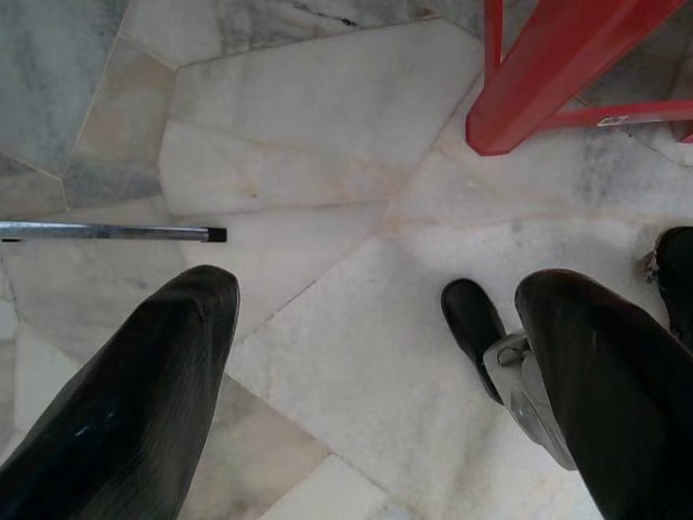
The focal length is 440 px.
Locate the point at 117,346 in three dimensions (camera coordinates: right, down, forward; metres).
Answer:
(-0.035, 0.013, 0.066)

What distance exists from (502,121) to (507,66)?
0.070 meters

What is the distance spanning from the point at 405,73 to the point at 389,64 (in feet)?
0.092

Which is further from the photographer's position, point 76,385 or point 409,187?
point 409,187

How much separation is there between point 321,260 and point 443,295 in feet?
0.629

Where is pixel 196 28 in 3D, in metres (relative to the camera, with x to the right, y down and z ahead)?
(-0.244, -0.367, 0.691)

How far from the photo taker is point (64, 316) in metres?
0.736

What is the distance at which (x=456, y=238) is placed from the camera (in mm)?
657

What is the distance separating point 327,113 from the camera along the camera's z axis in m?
0.671

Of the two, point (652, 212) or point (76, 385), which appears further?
point (652, 212)

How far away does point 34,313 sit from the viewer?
742 mm

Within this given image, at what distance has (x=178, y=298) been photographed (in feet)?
0.255

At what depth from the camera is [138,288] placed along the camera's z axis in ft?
2.353

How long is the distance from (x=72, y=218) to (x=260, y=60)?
0.404 metres

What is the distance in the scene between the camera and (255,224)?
2.264 feet

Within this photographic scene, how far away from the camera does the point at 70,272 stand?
731 millimetres

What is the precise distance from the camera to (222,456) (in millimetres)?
712

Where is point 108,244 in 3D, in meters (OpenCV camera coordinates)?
(-0.398, -0.027, 0.720)

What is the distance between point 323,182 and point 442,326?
283mm

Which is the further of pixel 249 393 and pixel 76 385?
pixel 249 393

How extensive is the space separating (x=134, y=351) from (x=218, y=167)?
67.4cm
